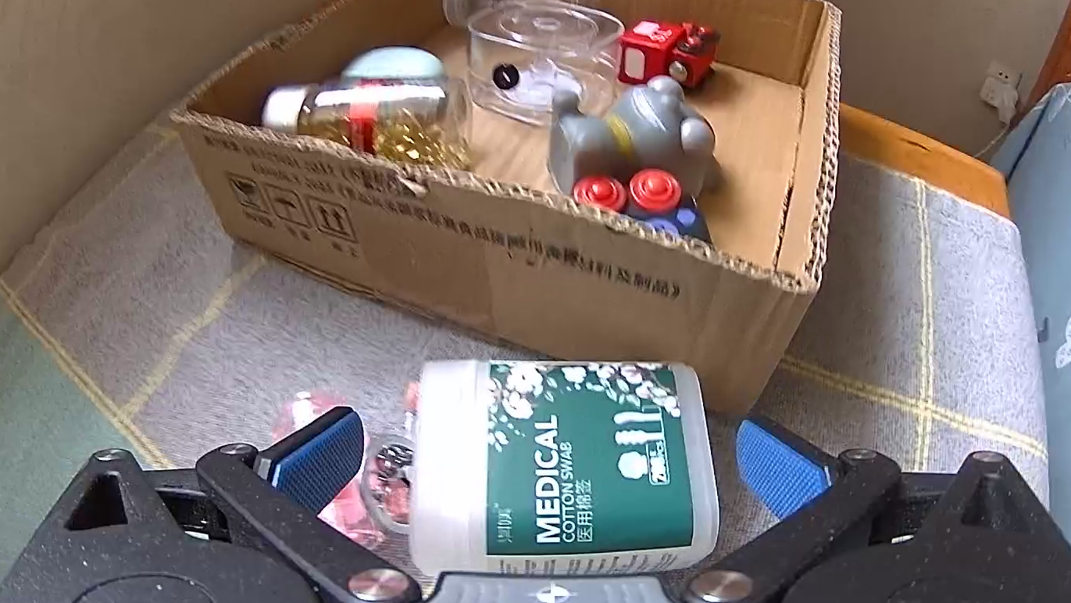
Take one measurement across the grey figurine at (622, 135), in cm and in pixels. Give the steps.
Physical size: about 6.5 cm
Edges: (551, 132), (714, 139)
Apparent size = sqrt((714 - 551)^2 + (139 - 132)^2) = 163 px
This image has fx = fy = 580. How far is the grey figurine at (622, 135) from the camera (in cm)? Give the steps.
Distance = focal length * physical size / apparent size = 580 * 6.5 / 163 = 23.1 cm
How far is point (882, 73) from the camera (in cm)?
109.3
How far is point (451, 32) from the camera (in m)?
0.356
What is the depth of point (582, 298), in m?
0.178
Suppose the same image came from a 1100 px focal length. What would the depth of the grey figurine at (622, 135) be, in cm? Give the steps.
Distance = focal length * physical size / apparent size = 1100 * 6.5 / 163 = 43.9 cm
